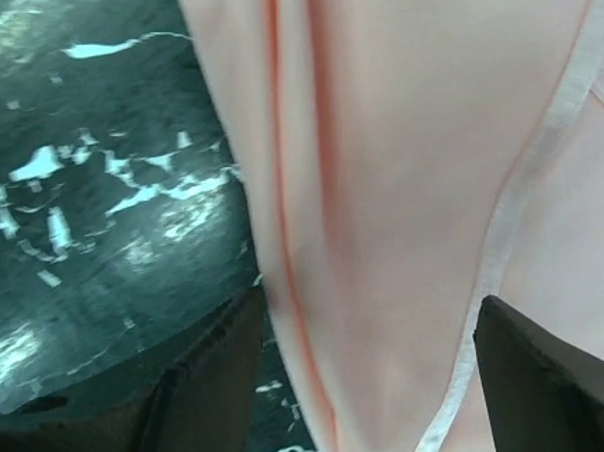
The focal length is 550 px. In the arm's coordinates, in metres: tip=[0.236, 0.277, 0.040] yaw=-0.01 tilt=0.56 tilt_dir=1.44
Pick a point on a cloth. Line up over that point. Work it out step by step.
Cloth: at (537, 98)
Where the gripper would land: (358, 275)
Error right in the picture ≈ 0.052 m
Error up in the picture ≈ 0.052 m
Picture right, in the arm's axes = (cos(yaw), sin(yaw)) = (cos(-0.01), sin(-0.01)) = (1.000, -0.010)
Picture up, in the arm's axes = (-sin(yaw), cos(yaw)) = (0.010, 1.000)
Move = error right * picture right + error up * picture up = 0.052 * (1.000, -0.010) + 0.052 * (0.010, 1.000) = (0.053, 0.051) m
New position = tip + move = (0.236, 0.277) + (0.053, 0.051) = (0.289, 0.328) m
Length of the move = sqrt(0.053^2 + 0.051^2) = 0.074 m
Already lined up (within 0.02 m)? 0.074 >= 0.02, so no
